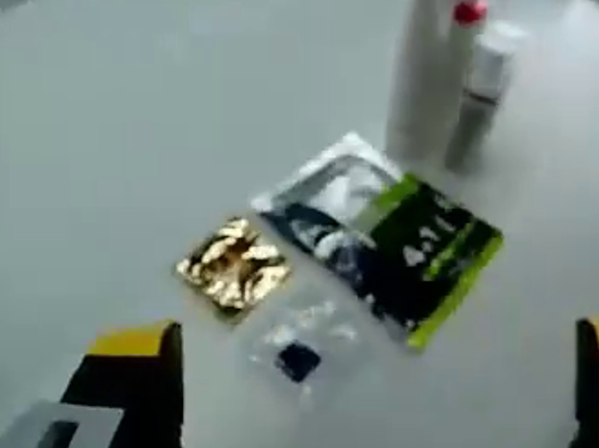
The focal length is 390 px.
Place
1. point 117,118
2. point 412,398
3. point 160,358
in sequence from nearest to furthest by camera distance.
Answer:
1. point 160,358
2. point 412,398
3. point 117,118

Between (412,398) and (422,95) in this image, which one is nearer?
(412,398)

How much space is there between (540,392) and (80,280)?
327 mm

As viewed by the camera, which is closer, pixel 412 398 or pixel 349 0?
pixel 412 398

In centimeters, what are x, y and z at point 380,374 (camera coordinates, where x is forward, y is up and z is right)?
(21.9, -9.3, 4.5)

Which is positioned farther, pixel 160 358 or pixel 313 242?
pixel 313 242

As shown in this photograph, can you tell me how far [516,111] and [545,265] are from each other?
195 mm

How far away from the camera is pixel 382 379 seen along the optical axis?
0.712 feet

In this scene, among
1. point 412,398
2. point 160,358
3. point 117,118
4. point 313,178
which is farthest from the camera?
point 117,118

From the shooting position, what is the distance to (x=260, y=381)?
8.63 inches

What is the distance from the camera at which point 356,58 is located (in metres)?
0.413

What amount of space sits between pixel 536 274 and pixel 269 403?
20.7 cm

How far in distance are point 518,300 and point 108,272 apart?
295 mm

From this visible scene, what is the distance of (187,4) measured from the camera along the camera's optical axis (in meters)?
0.517

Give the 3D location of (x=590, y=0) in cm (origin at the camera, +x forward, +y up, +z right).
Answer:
(62.4, 53.2, 70.5)

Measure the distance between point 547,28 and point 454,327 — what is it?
572 mm

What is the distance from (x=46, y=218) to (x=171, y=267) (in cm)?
13.9

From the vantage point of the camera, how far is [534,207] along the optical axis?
0.284m

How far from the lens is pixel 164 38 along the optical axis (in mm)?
453

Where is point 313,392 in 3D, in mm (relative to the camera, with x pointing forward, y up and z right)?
(214, -101, 5)

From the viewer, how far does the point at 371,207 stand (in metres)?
0.286

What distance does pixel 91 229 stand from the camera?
282 millimetres

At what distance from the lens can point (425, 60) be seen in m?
0.239
